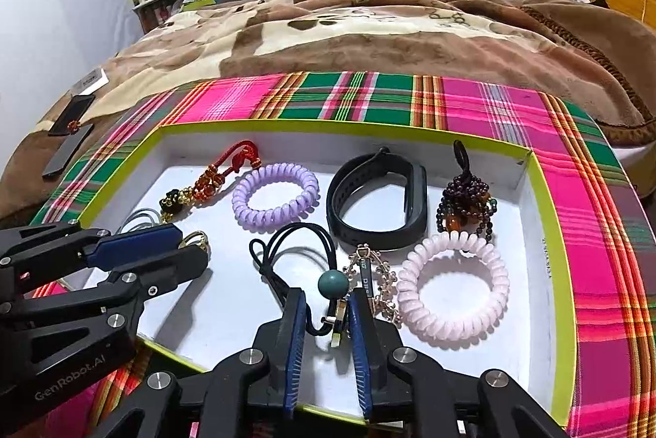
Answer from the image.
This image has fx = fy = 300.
Operator: If this photo were flipped vertically, which side would the plaid cloth at pixel (474,104) be on, left or right?
Robot: right
Operator: Which of the black wristband or the teal bead at pixel (333,283) would a wiper moving downward from the image's top border reach sooner?
Robot: the black wristband
